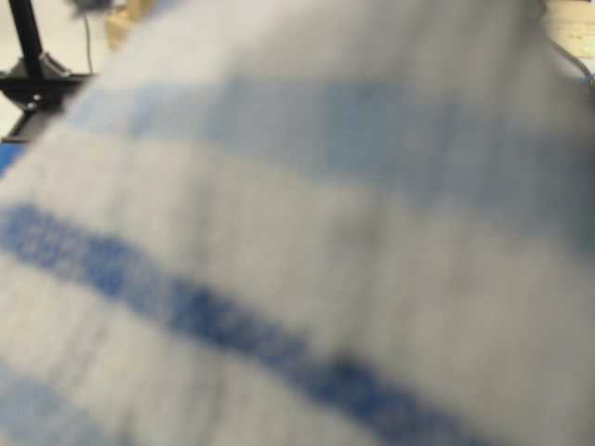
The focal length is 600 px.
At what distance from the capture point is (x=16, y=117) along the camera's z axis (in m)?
0.728

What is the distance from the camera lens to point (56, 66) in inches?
29.82
